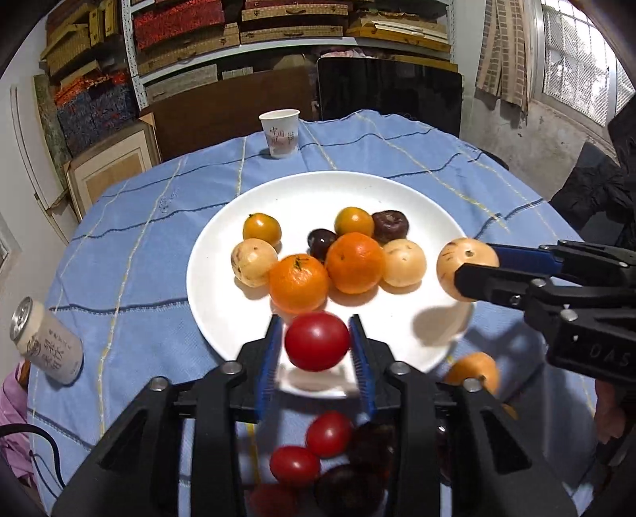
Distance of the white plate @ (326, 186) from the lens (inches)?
The camera is 11.4 inches from the white plate @ (326, 186).
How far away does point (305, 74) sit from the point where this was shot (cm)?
It's roughly 98.2 centimetres from the lens.
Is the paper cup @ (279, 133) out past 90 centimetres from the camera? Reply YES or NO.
NO
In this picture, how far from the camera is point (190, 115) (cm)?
94.3 centimetres, roughly.
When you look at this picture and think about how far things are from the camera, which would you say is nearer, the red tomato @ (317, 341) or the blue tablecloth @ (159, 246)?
The closer one is the red tomato.
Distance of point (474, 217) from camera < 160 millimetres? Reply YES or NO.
NO
